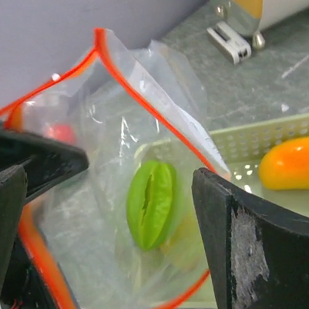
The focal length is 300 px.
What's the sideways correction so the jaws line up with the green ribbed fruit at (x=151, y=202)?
Right by 3.7 cm
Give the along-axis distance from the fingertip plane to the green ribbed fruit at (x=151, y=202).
About 7.7 cm
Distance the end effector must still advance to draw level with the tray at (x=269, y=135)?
About 17.3 cm
